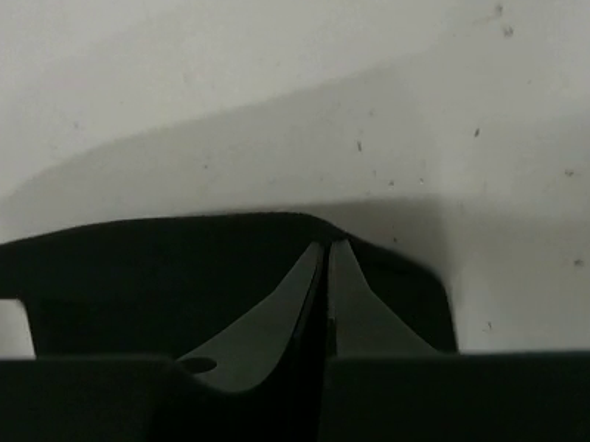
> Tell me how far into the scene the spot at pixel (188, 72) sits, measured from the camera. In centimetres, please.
Somewhere near 30.0 centimetres.
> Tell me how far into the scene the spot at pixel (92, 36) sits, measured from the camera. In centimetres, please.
Somewhere near 35.6 centimetres.
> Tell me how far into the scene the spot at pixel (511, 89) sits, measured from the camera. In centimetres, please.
Somewhere near 18.5 centimetres.
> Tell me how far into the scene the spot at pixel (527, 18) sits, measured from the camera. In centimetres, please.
Somewhere near 17.5 centimetres.
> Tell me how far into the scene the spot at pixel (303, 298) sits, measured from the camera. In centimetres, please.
Somewhere near 10.5 centimetres.
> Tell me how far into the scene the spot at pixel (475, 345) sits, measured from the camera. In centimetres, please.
Somewhere near 21.9 centimetres.
